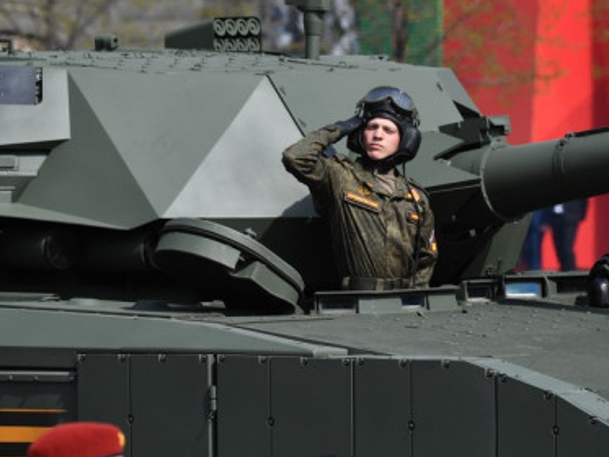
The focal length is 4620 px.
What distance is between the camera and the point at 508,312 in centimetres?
2388

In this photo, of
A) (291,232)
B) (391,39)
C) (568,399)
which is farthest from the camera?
(391,39)

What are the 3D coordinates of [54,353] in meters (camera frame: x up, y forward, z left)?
(-0.58, 21.51, 1.16)

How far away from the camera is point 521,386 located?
64.7ft

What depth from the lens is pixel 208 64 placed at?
25463 millimetres

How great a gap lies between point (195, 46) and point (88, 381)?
7.35 metres

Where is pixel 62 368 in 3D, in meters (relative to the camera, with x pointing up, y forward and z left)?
(-0.65, 21.51, 1.12)

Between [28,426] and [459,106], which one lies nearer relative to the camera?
[28,426]

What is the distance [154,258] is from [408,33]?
39.4 meters

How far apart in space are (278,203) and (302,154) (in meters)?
0.67

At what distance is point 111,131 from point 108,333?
2.35 metres

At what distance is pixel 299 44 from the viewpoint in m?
64.6

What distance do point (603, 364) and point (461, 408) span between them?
149 cm

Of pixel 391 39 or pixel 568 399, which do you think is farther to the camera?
pixel 391 39

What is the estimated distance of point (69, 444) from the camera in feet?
43.6

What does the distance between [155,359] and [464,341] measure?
153 cm

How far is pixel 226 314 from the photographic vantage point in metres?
22.9

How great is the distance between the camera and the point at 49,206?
23.2 metres

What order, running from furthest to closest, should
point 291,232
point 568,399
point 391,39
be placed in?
point 391,39
point 291,232
point 568,399

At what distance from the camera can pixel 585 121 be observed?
211 ft

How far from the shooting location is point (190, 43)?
28.6 meters

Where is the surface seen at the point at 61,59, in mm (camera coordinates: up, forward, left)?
(910, 24918, 1309)

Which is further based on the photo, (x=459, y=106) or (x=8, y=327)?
(x=459, y=106)
